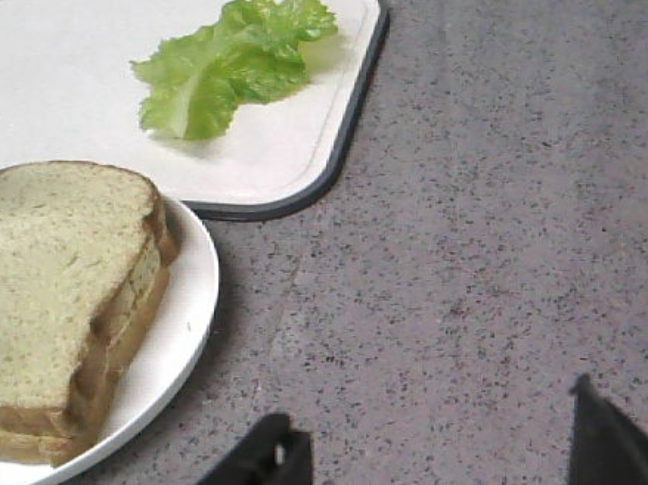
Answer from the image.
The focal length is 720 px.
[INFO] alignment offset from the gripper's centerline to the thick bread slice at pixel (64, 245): left: 0.167m, down: 0.039m
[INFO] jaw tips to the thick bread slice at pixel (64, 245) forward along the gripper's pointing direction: 0.215m
